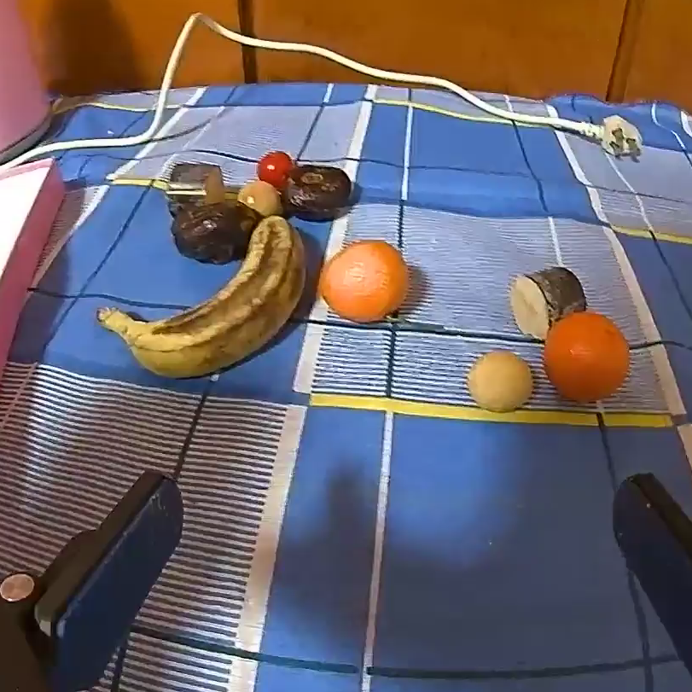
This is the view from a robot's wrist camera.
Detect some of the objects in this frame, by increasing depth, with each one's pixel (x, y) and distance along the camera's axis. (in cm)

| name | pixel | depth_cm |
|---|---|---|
| orange fruit | [586, 357] | 20.7 |
| small beige ball | [498, 380] | 20.8 |
| yellow banana | [215, 334] | 21.2 |
| orange fruit | [367, 281] | 22.8 |
| dark brown dried fruit | [221, 232] | 26.1 |
| small beige ball | [261, 196] | 29.7 |
| dark brown dried fruit | [312, 192] | 30.2 |
| red cherry tomato | [274, 169] | 32.3 |

